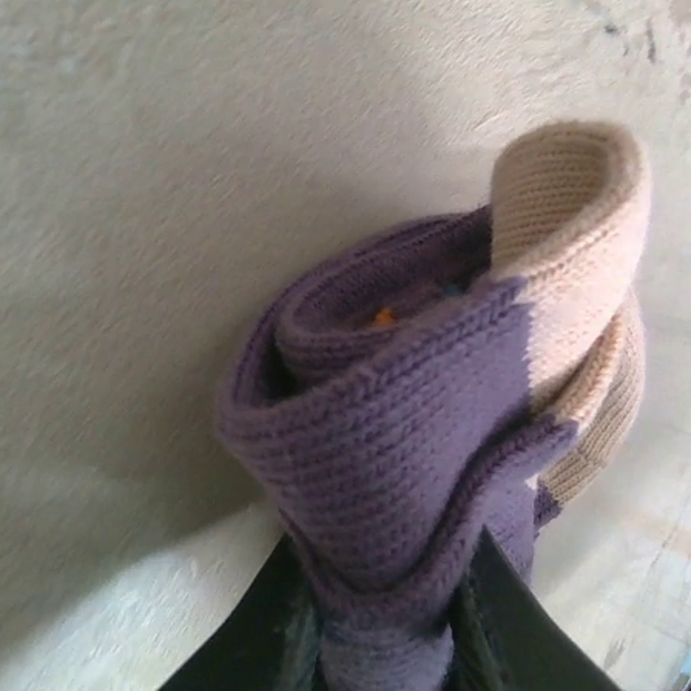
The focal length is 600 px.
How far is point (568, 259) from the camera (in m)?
0.074
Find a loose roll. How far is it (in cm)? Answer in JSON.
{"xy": [394, 431], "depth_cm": 6.4}
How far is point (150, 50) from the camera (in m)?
0.077
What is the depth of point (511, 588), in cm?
6.5
